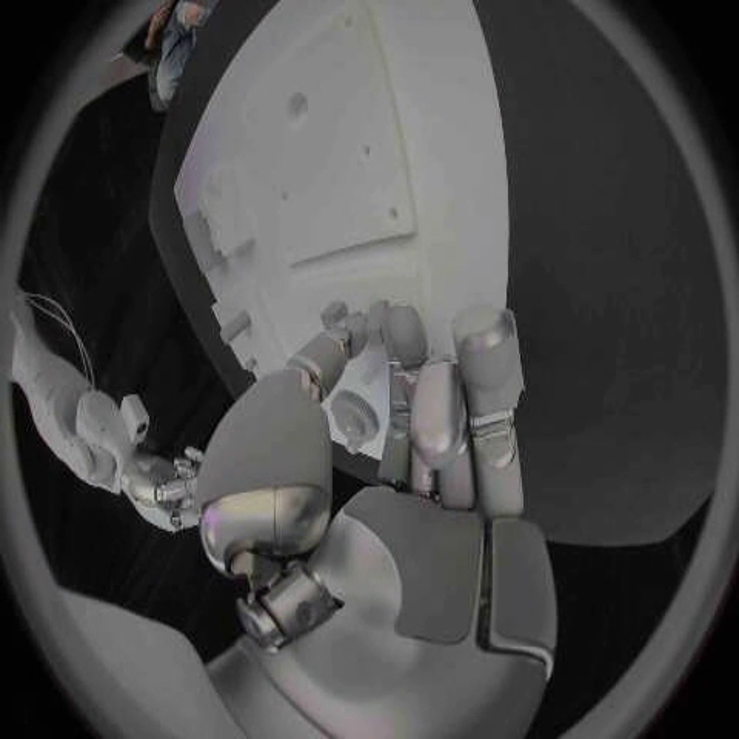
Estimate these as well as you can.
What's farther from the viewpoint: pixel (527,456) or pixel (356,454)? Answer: Pixel (356,454)
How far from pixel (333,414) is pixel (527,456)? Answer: 21.1 centimetres
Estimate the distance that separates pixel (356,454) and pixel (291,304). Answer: 22.1 centimetres
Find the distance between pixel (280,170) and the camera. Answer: 10.9 centimetres
